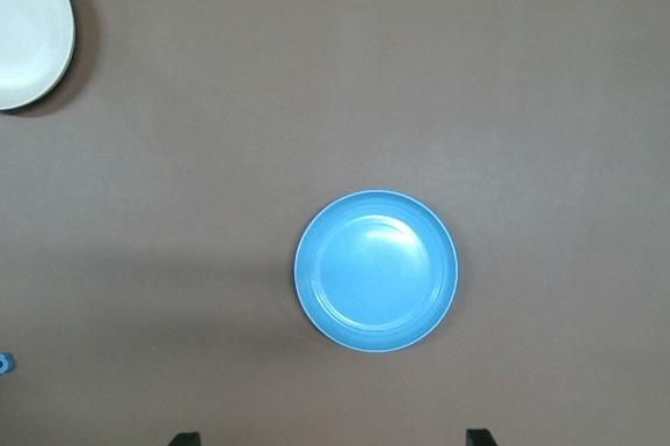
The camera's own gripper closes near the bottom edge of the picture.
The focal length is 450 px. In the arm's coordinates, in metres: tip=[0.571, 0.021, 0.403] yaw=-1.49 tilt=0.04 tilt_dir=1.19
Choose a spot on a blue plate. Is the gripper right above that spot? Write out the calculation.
Blue plate: pixel (377, 262)
Going straight down, the gripper lands at: (363, 288)
Offset right in the picture ≈ 0.018 m
Offset up in the picture ≈ 0.033 m
Picture right, in the arm's axes = (cos(yaw), sin(yaw)) = (cos(-1.49), sin(-1.49)) = (0.081, -0.997)
Picture up, in the arm's axes = (-sin(yaw), cos(yaw)) = (0.997, 0.081)
Move = offset right × picture right + offset up × picture up = 0.018 × (0.081, -0.997) + 0.033 × (0.997, 0.081) = (0.034, -0.015) m
Goal = tip + move = (0.571, 0.021) + (0.034, -0.015) = (0.605, 0.006) m
Length of the move = √(0.034² + (-0.015)²) = 0.037 m
Lined up (within 0.02 m)? 0.037 ≥ 0.02, so no
